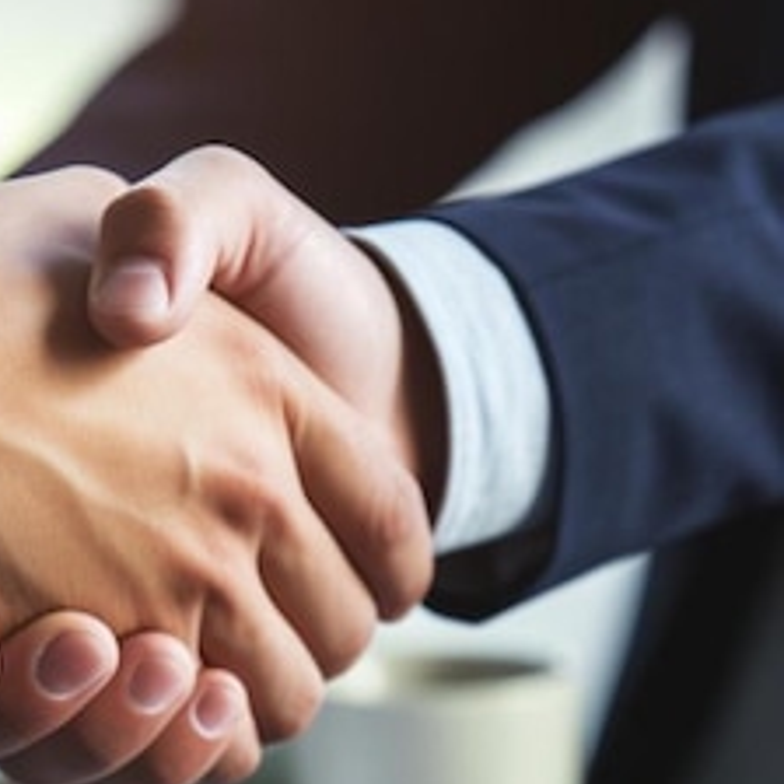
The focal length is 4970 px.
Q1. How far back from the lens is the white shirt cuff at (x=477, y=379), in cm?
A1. Around 134 cm.

